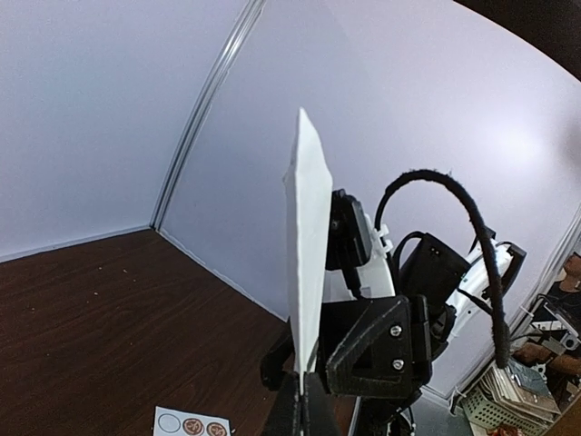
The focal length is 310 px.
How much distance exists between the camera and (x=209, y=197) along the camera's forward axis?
829 millimetres

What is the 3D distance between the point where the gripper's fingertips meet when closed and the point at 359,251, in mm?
119

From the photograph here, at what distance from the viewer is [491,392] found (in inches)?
23.47

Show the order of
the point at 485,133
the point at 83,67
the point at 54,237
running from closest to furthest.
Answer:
the point at 83,67 → the point at 54,237 → the point at 485,133

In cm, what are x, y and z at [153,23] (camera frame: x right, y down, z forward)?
(-30.5, -43.0, 49.8)

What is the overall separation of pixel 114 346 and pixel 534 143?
965mm

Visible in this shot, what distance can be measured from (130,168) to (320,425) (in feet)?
2.55

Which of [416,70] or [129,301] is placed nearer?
[129,301]

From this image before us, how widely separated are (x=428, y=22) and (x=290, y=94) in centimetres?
40.6

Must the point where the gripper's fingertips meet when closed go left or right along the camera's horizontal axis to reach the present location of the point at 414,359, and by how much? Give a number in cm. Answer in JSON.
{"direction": "right", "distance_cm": 7.7}

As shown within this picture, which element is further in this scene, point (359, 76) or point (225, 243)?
point (225, 243)

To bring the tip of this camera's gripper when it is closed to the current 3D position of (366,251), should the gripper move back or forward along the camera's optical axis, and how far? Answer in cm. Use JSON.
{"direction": "forward", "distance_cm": 10.5}

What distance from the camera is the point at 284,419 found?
6.5cm

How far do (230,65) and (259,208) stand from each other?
41.5 cm

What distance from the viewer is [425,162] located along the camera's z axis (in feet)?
2.15

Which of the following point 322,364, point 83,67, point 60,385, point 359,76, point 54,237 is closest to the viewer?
point 322,364

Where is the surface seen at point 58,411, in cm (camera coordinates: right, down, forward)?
(-31.2, 23.9, 26.2)

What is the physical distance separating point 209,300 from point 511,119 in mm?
835

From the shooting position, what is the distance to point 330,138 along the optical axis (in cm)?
71.3

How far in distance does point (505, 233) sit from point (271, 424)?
0.74 meters

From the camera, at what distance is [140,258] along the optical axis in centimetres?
67.3

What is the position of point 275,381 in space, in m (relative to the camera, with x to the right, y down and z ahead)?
(-0.012, 0.080, 0.146)

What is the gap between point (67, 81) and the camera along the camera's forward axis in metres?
0.40

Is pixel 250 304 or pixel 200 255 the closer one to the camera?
pixel 250 304

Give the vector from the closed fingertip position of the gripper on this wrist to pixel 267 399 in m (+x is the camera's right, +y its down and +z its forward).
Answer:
(-0.056, 0.252, 0.390)

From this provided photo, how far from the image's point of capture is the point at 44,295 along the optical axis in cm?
40.7

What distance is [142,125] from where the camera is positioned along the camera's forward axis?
0.65 metres
